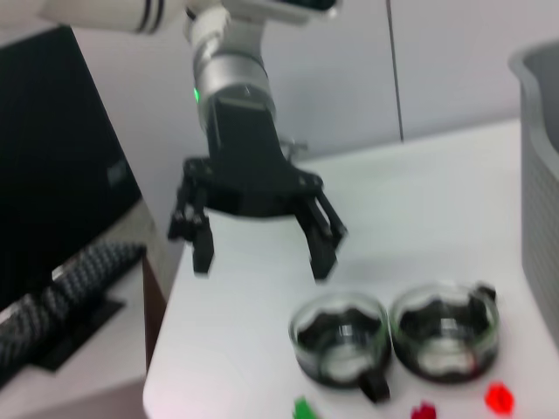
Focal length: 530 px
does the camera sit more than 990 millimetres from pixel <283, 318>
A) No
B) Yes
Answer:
A
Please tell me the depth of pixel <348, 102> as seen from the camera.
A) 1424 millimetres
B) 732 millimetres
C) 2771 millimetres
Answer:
B
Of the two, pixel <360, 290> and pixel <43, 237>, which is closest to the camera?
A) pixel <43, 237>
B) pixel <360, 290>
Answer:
B
